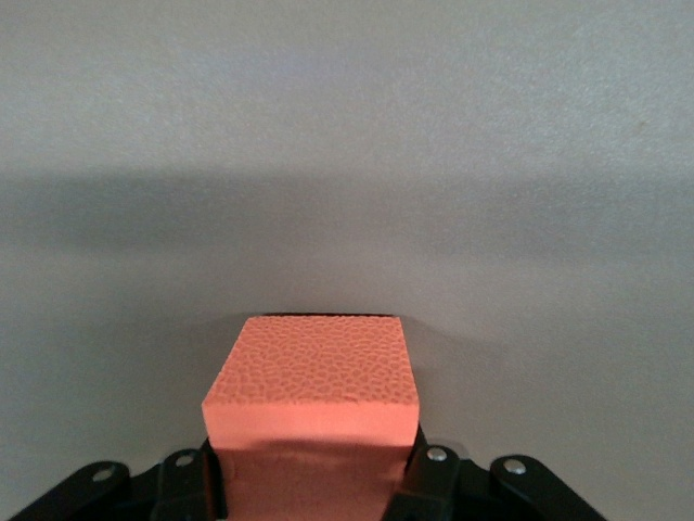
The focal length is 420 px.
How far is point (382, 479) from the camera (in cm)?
12.3
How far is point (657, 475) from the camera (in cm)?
18.3
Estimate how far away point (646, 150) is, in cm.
15.2
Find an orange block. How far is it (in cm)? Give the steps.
Position in the image: (311, 402)
Edges: (204, 418), (418, 418)
Size in pixels = 418 - 204 = 214 px
Physical size: about 6.0 cm
Depth = focal length * physical size / size in pixels = 420 * 6.0 / 214 = 11.8 cm
